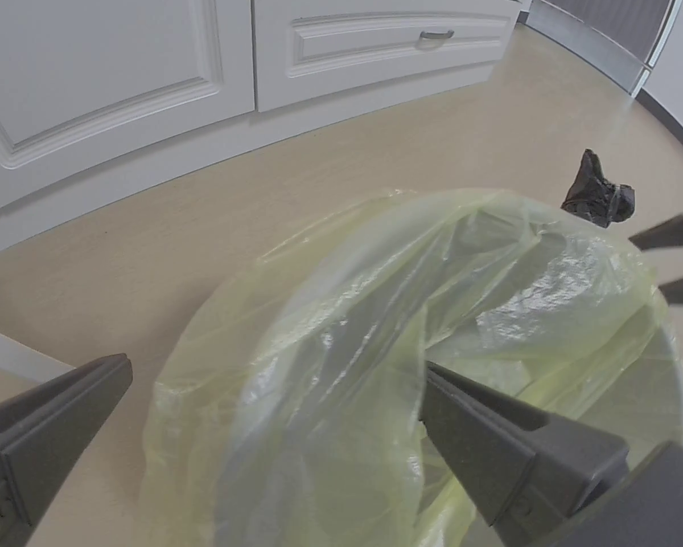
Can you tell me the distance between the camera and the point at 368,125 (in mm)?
549

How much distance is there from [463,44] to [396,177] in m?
0.410

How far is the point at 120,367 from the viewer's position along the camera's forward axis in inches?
3.07

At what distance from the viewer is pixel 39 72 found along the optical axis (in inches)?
5.75

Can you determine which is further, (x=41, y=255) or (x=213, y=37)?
(x=41, y=255)

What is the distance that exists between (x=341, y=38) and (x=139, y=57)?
295 millimetres

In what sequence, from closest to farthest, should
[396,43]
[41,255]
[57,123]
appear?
[57,123] → [41,255] → [396,43]

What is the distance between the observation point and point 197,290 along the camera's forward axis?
33.0 cm

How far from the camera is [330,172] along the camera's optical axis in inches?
18.28

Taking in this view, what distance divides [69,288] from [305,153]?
0.424 meters

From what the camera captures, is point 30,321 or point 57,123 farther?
point 30,321

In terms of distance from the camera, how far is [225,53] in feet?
0.909

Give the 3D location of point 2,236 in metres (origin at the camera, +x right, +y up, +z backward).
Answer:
(-0.480, 0.027, -0.244)

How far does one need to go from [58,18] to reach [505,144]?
81.1 centimetres

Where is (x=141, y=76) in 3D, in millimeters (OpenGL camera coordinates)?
(-219, 220, -233)

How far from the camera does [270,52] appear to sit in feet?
1.034

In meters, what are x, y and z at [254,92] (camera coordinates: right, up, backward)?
(-0.115, 0.259, -0.358)

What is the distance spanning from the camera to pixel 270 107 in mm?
394

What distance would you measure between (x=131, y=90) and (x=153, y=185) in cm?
17.0

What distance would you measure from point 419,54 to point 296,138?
0.310m

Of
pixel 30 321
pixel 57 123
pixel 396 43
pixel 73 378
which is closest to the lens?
pixel 73 378

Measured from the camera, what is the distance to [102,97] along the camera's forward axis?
0.219 m

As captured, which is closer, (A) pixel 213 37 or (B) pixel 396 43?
(A) pixel 213 37
